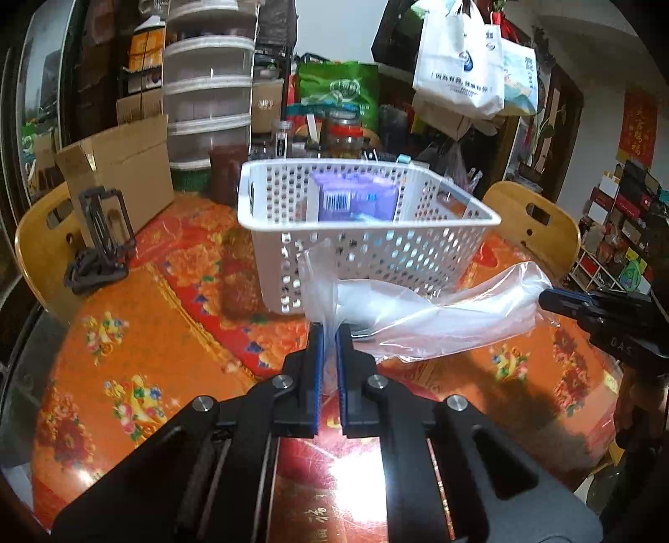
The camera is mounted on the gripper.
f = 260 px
1. Could you check which is nearer to the camera, the surface at 119,310 or the surface at 527,168?
surface at 119,310
2. The surface at 497,391 closer than 100mm to the lens?
No
3. Work out how far the surface at 183,224 is from the camera's viewpoint. Give it in millimetres.
426
4. Taking the surface at 361,379 as the closer one, how much farther is the surface at 494,185? Give it in millimetres.
634
5. What's the depth of the surface at 382,407 in this frame? Give it in millimetres.
69
6. Compute the norm of the vector from the surface at 183,224 to the surface at 361,379. Give it in millimetres.
457
